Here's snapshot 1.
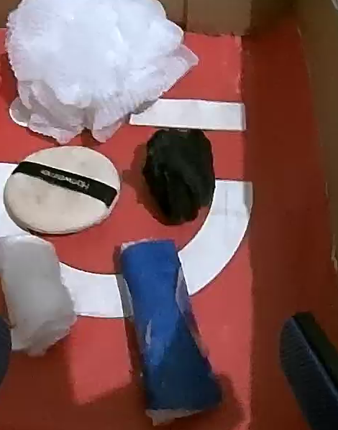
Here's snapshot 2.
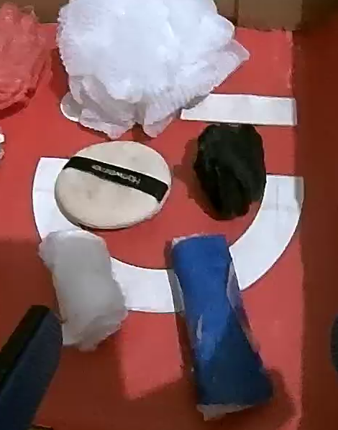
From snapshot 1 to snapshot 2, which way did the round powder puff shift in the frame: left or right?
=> right
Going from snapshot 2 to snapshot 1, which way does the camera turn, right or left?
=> right
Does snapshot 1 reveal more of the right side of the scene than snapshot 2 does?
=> yes
